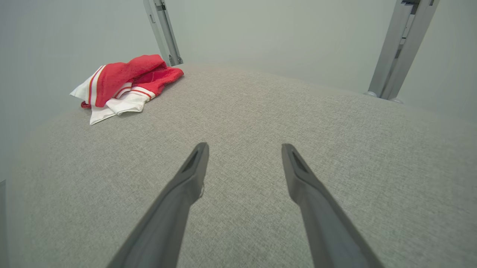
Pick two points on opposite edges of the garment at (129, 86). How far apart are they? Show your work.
Real size ≈ 19.5 cm
Edges: (82, 99), (182, 72)
Size in the image = √((182 - 82)² + (99 - 72)²) = 104 px
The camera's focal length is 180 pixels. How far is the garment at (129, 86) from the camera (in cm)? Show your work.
Distance = focal length · real size / size in the image = 180 · 19.5 / 104 = 33.8 cm
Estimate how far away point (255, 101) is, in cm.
29.7
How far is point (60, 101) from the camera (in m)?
0.71
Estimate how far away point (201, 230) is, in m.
0.15
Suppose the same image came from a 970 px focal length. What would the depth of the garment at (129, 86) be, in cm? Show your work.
Distance = focal length · real size / size in the image = 970 · 19.5 / 104 = 181.9 cm
